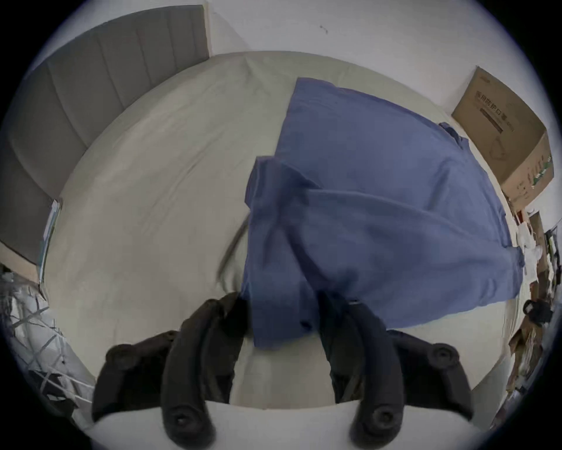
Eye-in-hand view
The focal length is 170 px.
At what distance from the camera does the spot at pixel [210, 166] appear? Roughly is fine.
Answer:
That's 16 cm.
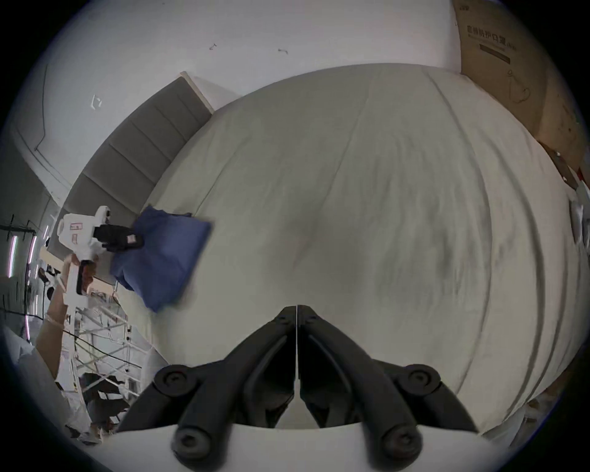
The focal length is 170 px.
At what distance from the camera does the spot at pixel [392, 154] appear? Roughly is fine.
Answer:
That's 22 cm.
